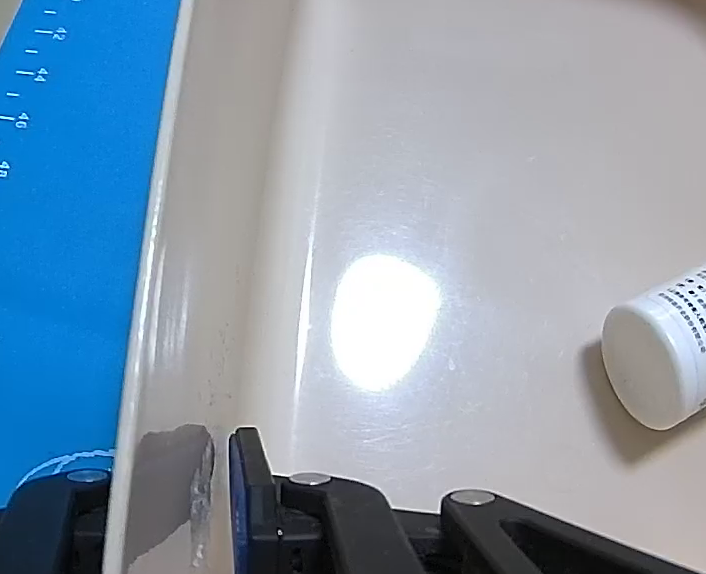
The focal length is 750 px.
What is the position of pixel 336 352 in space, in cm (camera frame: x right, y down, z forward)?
(-0.4, 1.8, 21.2)

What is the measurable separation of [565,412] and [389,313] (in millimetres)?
60

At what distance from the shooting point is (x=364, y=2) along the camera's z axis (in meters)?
0.26

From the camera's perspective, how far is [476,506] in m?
0.09

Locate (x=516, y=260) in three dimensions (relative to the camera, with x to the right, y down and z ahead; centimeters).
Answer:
(5.1, -0.8, 22.9)

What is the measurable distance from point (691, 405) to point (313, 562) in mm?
138

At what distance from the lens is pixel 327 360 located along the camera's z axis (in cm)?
21.0

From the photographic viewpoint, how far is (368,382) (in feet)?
0.69

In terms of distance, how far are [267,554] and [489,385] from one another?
0.13 metres

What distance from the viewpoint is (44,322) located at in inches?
7.83

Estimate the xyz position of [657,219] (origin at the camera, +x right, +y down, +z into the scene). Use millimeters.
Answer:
(104, -22, 239)

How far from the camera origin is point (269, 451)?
0.639ft

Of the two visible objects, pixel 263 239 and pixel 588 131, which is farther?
pixel 588 131

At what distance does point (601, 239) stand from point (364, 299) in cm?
8.2

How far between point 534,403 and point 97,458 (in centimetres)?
12.4

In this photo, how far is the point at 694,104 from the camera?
25.9 cm

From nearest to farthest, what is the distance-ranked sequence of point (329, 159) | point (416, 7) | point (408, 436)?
1. point (408, 436)
2. point (329, 159)
3. point (416, 7)

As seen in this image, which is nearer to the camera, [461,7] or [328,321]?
[328,321]

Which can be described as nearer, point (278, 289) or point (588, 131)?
point (278, 289)

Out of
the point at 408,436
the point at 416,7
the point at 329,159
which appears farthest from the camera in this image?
the point at 416,7

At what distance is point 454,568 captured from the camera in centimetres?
9.0

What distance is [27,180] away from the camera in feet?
0.71

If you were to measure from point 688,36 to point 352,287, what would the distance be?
0.589ft
